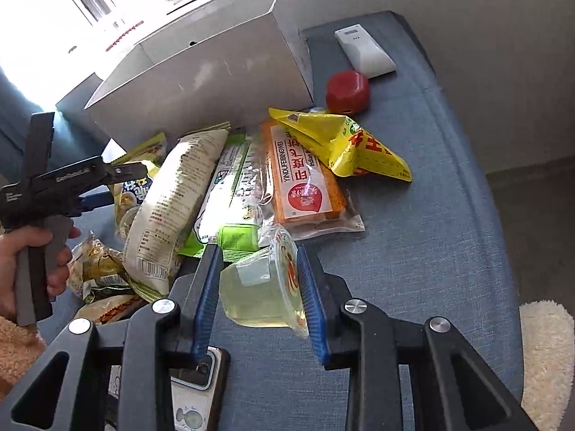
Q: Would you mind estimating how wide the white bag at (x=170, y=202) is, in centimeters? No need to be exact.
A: 5cm.
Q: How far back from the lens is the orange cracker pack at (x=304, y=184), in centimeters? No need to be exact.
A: 22cm.
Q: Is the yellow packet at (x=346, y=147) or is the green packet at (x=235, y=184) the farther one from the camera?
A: The green packet.
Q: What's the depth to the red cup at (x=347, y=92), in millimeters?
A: 265mm.
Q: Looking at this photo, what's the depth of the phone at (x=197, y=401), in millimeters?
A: 155mm.
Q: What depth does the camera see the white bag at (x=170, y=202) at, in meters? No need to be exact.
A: 0.25m.
